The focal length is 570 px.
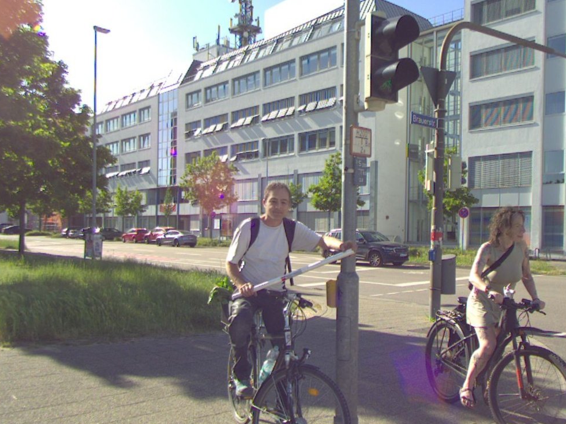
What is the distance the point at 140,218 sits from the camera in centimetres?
7899

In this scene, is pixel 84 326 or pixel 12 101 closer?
pixel 84 326

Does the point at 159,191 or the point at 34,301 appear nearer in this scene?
the point at 34,301

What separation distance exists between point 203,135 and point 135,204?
36.6 feet

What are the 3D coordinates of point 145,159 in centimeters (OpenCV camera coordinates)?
(-1869, -682, 7747)

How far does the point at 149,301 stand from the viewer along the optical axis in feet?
30.3

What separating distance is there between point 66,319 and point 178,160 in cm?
6450

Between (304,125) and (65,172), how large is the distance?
32.7 meters

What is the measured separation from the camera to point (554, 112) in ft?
122

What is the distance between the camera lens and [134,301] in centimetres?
917

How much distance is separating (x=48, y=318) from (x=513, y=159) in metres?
40.1

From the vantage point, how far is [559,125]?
1454 inches

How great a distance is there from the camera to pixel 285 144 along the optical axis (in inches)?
2408

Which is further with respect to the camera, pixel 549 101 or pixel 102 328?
pixel 549 101

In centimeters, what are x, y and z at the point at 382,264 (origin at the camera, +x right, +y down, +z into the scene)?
(440, 228, 2549)

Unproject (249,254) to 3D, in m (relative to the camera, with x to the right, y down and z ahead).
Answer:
(-0.25, 0.31, 4.24)

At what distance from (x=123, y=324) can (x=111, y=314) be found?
1.81 feet

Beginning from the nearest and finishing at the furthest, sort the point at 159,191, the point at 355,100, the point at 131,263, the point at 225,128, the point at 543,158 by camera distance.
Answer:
the point at 355,100, the point at 131,263, the point at 543,158, the point at 225,128, the point at 159,191

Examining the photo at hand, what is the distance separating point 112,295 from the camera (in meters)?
8.55

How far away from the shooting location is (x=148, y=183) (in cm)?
7632

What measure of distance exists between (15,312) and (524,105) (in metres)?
37.8

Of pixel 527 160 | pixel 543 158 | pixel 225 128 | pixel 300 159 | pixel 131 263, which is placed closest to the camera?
pixel 131 263

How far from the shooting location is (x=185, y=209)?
69.7 metres
